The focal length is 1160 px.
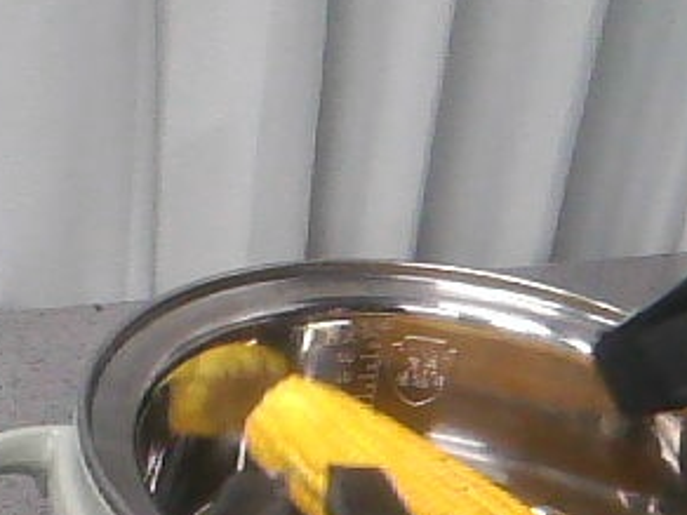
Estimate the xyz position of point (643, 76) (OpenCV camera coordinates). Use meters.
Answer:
(0.220, -0.133, 0.864)

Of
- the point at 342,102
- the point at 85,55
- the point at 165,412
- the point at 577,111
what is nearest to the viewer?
the point at 165,412

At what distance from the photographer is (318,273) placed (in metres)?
0.451

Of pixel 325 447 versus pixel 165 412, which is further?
pixel 325 447

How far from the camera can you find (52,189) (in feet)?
2.125

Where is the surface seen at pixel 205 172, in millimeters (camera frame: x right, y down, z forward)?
(-84, -52, 703)

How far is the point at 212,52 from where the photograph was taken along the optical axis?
26.63 inches

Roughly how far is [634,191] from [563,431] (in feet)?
1.596

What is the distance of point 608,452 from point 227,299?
0.154 metres

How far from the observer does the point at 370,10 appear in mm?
738

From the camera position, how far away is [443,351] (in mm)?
455

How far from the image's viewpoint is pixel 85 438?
0.318m

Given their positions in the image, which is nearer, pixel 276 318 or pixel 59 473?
pixel 59 473

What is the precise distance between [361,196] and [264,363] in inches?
14.44

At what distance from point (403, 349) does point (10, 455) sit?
17.2cm

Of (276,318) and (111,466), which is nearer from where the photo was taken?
(111,466)

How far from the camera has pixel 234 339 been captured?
418 millimetres

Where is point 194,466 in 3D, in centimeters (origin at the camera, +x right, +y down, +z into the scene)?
(-5.2, 7.3, 39.8)

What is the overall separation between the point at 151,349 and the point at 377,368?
4.12 inches

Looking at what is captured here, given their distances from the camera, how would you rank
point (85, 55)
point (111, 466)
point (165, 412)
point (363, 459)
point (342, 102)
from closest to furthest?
point (111, 466)
point (165, 412)
point (363, 459)
point (85, 55)
point (342, 102)

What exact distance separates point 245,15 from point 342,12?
0.089 meters

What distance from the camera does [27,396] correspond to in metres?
0.591

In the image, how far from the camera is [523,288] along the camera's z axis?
18.10 inches
